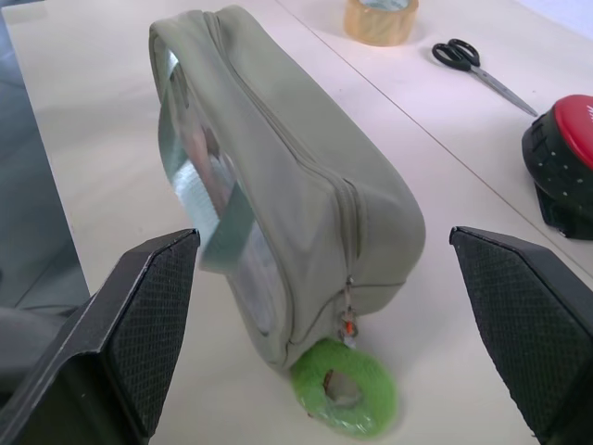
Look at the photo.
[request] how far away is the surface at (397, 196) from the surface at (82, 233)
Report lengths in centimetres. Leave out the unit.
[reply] 29.0
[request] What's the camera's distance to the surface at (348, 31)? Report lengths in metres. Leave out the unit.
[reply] 0.549
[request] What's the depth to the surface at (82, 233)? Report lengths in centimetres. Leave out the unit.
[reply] 33.4
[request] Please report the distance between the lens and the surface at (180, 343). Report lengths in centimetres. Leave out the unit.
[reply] 8.5
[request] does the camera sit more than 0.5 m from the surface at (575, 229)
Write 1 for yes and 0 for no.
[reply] 0
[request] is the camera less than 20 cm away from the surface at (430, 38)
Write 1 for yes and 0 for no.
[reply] 0
